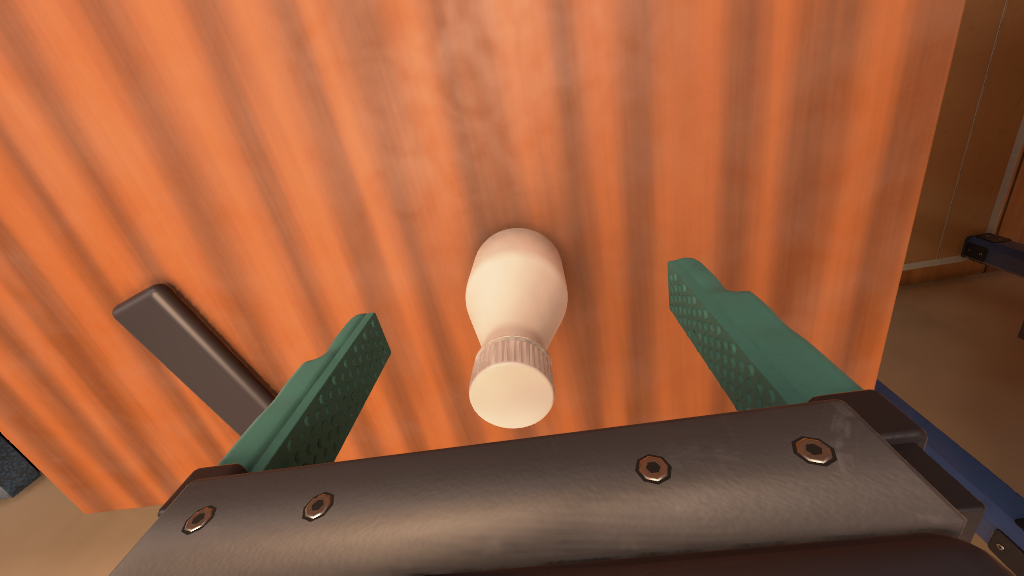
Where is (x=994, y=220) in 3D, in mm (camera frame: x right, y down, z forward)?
(1018, -142, 834)

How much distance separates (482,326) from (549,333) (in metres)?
0.033

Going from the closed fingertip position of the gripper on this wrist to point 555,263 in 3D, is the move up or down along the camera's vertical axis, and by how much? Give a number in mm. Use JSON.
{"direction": "up", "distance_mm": 22}

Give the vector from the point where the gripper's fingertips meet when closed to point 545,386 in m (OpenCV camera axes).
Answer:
(0.010, 0.030, 0.000)

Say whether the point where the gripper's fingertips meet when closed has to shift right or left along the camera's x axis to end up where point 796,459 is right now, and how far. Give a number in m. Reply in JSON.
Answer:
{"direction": "right", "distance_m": 0.034}

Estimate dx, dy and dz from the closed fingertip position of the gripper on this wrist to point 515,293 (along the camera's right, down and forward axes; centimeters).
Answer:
(-0.1, -0.6, 4.0)

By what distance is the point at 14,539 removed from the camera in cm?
91.6

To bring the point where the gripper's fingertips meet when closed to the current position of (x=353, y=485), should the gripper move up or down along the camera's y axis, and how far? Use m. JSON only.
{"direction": "down", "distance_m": 0.023}

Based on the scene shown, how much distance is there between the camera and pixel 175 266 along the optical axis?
0.921 feet

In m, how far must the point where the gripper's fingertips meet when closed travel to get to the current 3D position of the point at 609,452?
0.096

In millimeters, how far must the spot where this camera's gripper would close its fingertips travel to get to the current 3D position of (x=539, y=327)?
34

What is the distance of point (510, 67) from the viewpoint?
0.720 ft

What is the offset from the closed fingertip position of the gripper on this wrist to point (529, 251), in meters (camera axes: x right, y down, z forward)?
(0.007, -0.029, 0.067)

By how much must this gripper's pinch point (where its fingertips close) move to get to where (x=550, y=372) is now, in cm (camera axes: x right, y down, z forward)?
(1.2, 2.5, 0.5)

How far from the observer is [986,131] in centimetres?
75.9

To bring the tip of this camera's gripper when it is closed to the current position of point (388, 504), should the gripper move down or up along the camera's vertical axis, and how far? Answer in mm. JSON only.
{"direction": "down", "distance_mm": 24}

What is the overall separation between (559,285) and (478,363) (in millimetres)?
75

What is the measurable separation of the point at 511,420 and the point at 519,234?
0.393ft

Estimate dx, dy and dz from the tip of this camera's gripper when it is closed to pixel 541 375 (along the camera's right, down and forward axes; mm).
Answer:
(8, 25, -2)

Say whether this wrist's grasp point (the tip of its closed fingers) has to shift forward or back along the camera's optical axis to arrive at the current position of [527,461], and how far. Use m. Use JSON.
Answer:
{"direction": "back", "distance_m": 0.092}
